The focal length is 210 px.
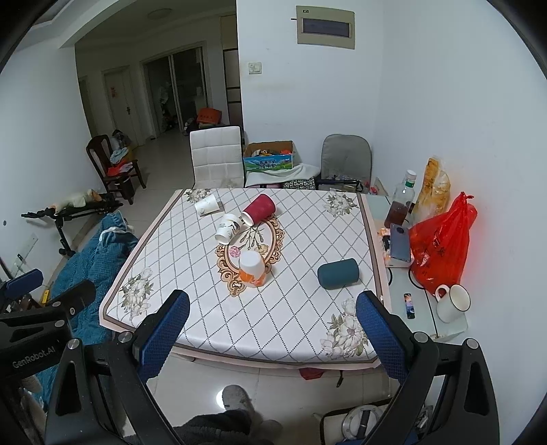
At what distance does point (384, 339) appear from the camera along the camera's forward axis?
81mm

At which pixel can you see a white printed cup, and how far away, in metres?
(227, 228), 0.767 metres

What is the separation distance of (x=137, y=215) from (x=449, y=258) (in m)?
2.656

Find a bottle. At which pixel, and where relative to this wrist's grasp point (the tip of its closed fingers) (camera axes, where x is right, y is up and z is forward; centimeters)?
(400,202), offset (45.5, 14.9, 53.6)

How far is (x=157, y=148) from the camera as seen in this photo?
349.1cm

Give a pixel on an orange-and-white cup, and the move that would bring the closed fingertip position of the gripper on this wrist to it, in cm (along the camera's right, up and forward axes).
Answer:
[252, 268], offset (-7.3, -7.1, 49.9)

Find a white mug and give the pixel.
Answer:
(453,302)

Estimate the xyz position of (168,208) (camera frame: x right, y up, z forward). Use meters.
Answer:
(-0.533, 0.122, 0.940)

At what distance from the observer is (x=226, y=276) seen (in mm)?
674

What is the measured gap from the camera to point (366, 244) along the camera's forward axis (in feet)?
2.515

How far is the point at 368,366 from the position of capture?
451 mm

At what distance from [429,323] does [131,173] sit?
3309 millimetres

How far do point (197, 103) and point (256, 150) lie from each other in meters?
3.210

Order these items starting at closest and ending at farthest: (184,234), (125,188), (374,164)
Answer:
(184,234), (374,164), (125,188)

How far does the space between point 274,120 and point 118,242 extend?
1365 millimetres

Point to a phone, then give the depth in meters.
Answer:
(400,243), 0.649 meters

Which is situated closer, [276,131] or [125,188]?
[276,131]

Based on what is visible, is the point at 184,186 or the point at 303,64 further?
the point at 184,186

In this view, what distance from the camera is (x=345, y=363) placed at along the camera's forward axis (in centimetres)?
47.5

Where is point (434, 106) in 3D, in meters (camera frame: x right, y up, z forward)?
(0.669, 0.535, 0.566)

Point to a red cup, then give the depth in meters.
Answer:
(258, 208), 0.801 meters

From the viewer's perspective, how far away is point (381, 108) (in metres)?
1.125

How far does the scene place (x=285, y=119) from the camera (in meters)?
1.369
